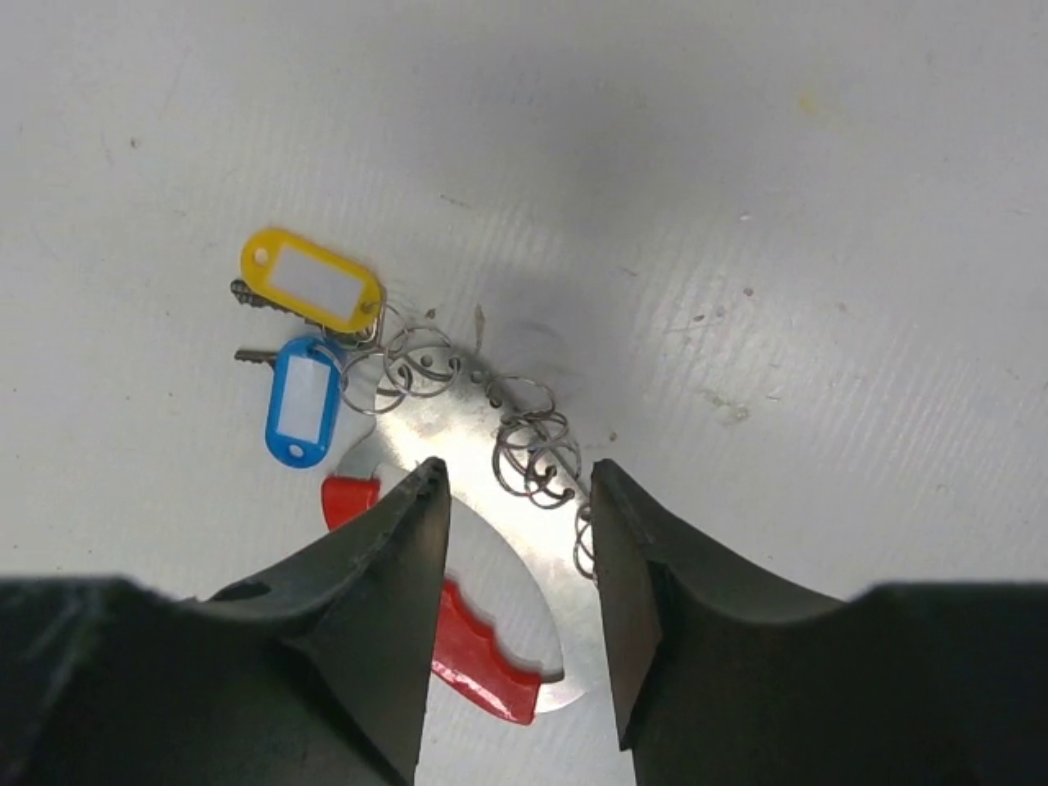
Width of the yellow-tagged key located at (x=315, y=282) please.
~2.3 cm

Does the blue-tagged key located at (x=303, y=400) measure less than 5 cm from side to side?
yes

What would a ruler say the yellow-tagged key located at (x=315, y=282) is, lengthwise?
~4.9 cm

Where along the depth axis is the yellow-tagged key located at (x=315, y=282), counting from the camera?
~20.8 cm

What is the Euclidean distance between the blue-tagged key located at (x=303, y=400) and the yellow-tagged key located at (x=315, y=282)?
~4.1 cm

